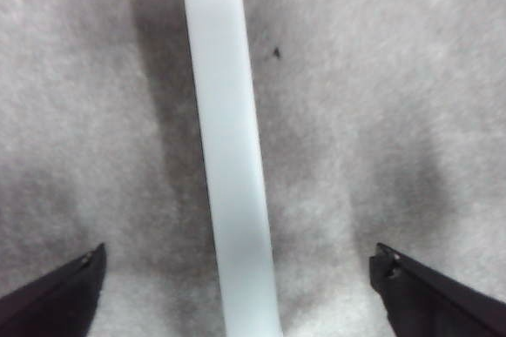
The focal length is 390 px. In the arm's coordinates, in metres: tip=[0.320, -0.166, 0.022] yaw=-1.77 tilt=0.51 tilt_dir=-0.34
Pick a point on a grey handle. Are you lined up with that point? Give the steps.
Grey handle: pixel (230, 186)
Spot straight below the gripper: (240, 258)
Offset right in the picture ≈ -0.005 m
Offset up in the picture ≈ 0.023 m
Picture right, in the arm's axes = (cos(yaw), sin(yaw)) = (cos(-1.77), sin(-1.77)) = (-0.198, -0.980)
Picture up, in the arm's axes = (-sin(yaw), cos(yaw)) = (0.980, -0.198)
Move = offset right × picture right + offset up × picture up = -0.005 × (-0.198, -0.980) + 0.023 × (0.980, -0.198) = (0.024, 0.000) m
Target = tip + move = (0.320, -0.166) + (0.024, 0.000) = (0.344, -0.166) m
Distance to move = √(0.024² + 0.000²) = 0.024 m
Lined up (within 0.02 m)? 0.024 ≥ 0.02, so no
